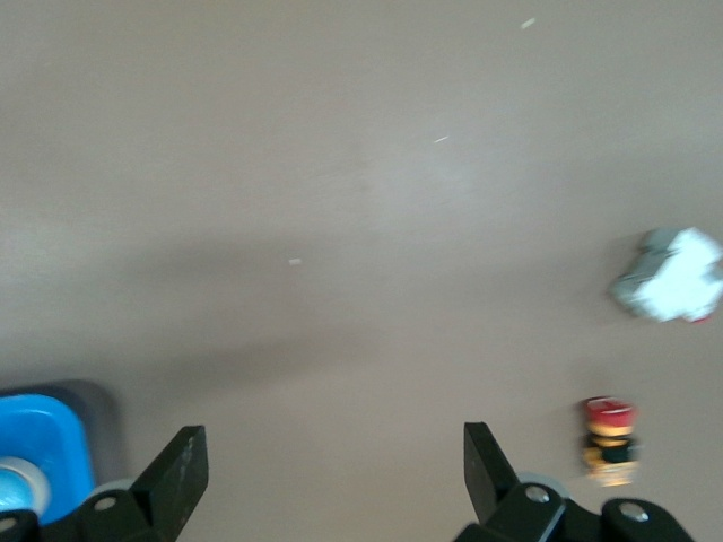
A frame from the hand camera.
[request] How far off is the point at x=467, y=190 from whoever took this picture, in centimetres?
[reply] 39.4 centimetres from the camera.
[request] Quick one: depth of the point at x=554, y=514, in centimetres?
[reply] The camera is 9.7 centimetres from the point at x=554, y=514.
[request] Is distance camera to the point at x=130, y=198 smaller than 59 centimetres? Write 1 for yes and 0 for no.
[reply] 1
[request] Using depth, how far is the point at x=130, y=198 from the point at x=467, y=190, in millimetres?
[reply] ~289 millimetres
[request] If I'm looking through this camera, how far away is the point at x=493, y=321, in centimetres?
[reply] Looks like 41.0 centimetres.
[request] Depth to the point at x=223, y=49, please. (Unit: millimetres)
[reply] Approximately 357 millimetres.
